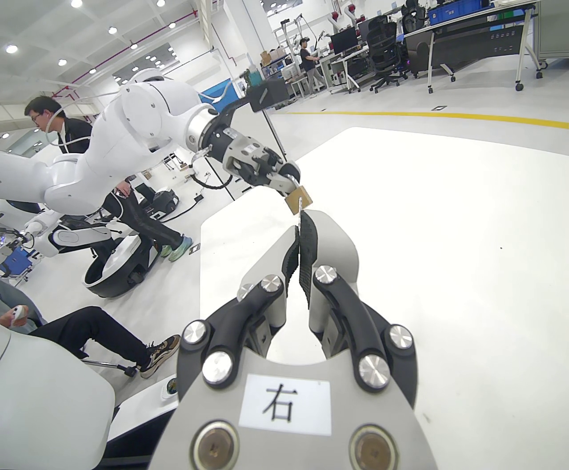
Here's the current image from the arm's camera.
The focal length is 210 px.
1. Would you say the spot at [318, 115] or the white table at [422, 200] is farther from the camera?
The spot at [318, 115]
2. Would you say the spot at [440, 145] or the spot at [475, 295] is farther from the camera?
The spot at [440, 145]
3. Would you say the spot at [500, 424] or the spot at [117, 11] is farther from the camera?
The spot at [117, 11]
